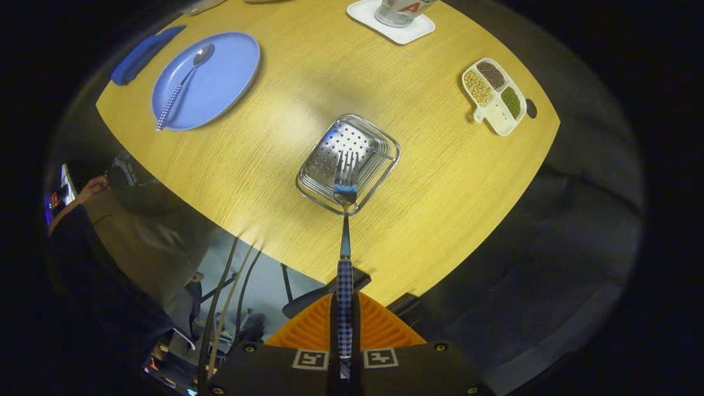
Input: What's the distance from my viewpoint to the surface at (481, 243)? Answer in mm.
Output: 401 mm
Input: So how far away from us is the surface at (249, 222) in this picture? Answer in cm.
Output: 30.9 cm
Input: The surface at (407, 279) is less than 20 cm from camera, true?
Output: no
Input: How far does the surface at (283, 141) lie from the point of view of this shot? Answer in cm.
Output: 27.4 cm
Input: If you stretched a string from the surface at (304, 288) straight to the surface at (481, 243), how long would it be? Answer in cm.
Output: 119.3 cm
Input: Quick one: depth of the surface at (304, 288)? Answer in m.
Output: 1.233 m
